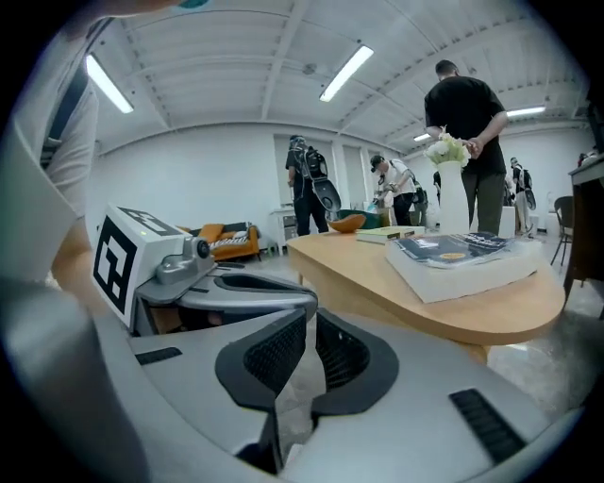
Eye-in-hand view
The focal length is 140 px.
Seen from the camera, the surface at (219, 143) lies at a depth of 84.2 in.
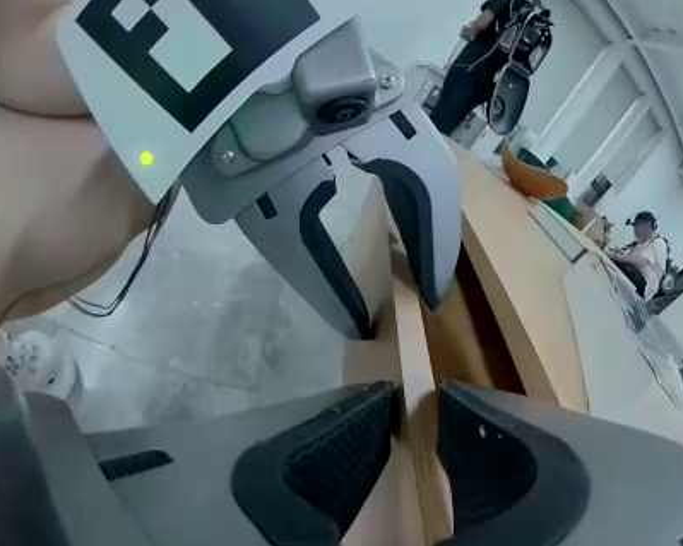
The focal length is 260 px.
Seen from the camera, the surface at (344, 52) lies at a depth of 2.5 in.
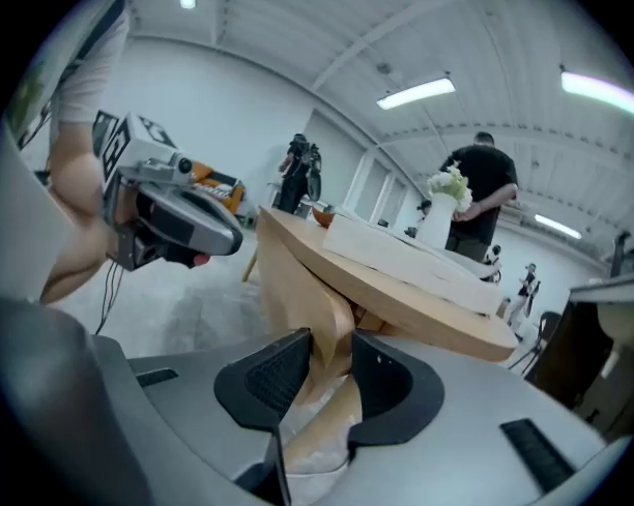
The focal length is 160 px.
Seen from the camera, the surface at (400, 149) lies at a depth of 119.0 in.
